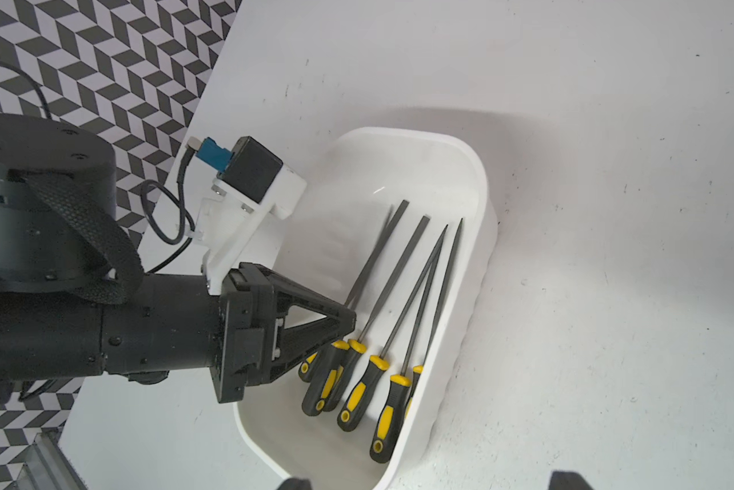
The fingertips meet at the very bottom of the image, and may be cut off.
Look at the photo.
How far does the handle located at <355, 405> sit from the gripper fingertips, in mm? 216 mm
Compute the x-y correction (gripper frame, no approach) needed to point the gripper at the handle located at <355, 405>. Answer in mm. 35 mm to the left and 138 mm down
